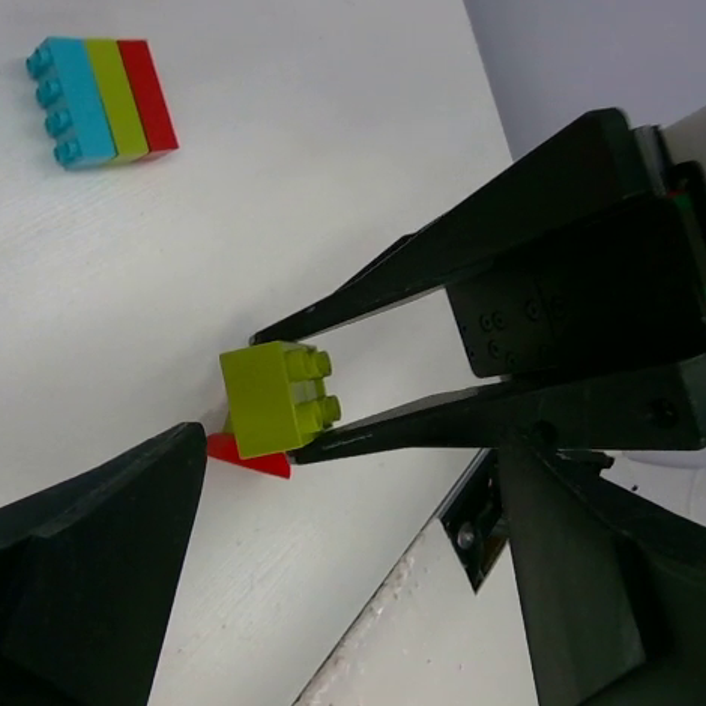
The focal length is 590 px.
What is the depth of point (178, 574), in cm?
13.1
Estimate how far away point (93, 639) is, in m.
0.091
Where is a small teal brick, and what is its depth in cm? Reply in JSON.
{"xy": [66, 90], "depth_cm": 31.3}
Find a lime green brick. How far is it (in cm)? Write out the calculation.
Position in the image: (280, 406)
Edges: (271, 342), (292, 450)
Apparent size = √((292 - 271)² + (450 - 342)²) = 110 px
Real size ≈ 3.1 cm
Distance = focal length × real size / apparent size = 590 × 3.1 / 110 = 16.6 cm
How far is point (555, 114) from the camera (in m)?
0.680
